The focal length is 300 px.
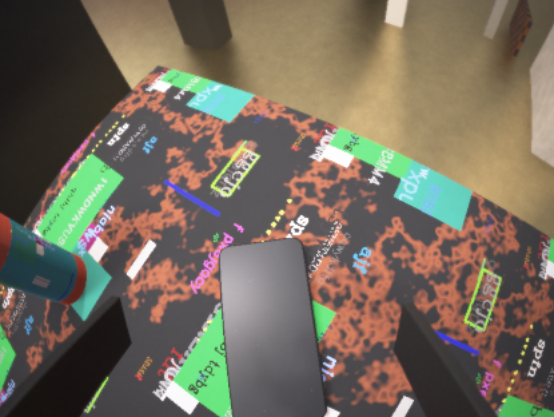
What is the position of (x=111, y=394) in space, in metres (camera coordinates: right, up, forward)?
(-0.148, -0.163, 0.196)

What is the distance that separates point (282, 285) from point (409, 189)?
140mm

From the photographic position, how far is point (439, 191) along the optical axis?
0.24 meters

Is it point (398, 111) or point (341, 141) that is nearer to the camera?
point (341, 141)

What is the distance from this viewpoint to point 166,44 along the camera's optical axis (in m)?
1.55

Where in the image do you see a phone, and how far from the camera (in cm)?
(270, 334), 20.2 cm

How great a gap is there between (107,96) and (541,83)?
1809 millimetres

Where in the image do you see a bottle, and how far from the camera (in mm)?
(6,250), 152 mm

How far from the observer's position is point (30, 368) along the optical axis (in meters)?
0.21

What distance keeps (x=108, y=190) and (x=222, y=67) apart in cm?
127.8

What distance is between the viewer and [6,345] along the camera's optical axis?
8.63 inches

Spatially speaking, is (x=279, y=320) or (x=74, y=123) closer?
(x=279, y=320)

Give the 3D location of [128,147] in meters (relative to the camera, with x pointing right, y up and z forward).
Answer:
(-0.172, 0.070, 0.309)

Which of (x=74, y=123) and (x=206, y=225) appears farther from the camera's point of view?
(x=74, y=123)

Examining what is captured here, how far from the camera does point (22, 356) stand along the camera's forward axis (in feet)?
0.70

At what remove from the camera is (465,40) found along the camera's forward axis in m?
1.32

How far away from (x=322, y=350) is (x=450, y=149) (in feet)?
3.59

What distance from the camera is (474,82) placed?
116.1cm

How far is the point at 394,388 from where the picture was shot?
17.9 centimetres
